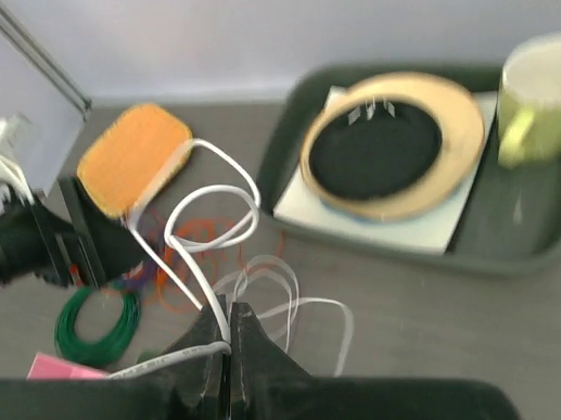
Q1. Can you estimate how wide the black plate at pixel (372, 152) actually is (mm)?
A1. Maybe 145 millimetres.

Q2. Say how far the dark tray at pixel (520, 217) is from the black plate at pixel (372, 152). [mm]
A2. My estimate is 174 millimetres.

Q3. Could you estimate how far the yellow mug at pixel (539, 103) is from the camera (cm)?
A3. 39.2 centimetres.

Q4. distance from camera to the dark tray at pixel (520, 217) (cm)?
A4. It's 45.6 centimetres away.

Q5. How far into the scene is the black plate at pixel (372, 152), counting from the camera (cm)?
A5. It's about 50.6 centimetres away.

